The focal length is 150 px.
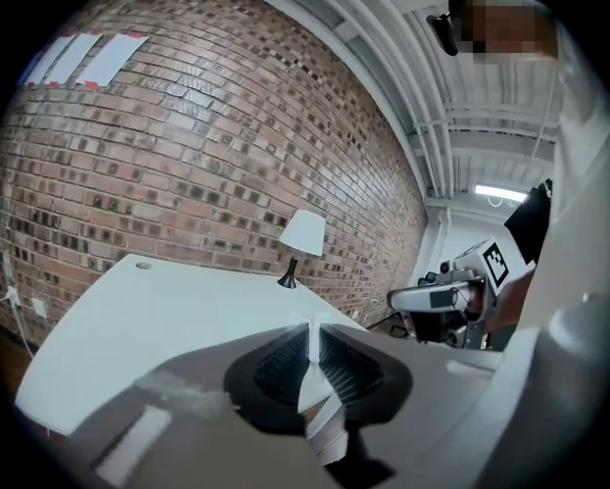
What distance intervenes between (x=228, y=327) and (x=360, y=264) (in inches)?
47.87

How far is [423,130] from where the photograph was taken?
1.255 meters

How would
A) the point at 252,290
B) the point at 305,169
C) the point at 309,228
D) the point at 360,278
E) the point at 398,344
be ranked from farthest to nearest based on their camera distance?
1. the point at 360,278
2. the point at 305,169
3. the point at 309,228
4. the point at 252,290
5. the point at 398,344

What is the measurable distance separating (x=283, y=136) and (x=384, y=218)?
1.207 m

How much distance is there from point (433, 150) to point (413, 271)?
2.390 metres

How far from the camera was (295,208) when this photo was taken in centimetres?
77.4

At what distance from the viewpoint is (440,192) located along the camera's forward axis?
199.1cm

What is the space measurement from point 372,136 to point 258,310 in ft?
4.729

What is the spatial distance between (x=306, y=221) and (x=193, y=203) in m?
0.471

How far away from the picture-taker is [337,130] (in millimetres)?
806

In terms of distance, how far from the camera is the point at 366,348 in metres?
0.064

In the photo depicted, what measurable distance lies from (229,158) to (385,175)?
132.4 cm

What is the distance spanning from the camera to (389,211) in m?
1.419

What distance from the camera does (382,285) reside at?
5.805 feet

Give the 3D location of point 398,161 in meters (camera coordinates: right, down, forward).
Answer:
(1.044, -0.945, 1.367)

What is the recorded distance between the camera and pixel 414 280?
2.697 m

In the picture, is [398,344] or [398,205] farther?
[398,205]

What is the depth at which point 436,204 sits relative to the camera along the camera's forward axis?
2.105 m

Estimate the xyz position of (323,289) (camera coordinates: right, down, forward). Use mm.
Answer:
(138, 335, 1061)

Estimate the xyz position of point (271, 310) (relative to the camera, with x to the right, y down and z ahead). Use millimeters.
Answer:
(-108, 211, 445)

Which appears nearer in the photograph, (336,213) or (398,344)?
(398,344)

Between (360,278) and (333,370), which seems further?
(360,278)

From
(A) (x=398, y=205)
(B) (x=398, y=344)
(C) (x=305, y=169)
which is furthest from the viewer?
(A) (x=398, y=205)
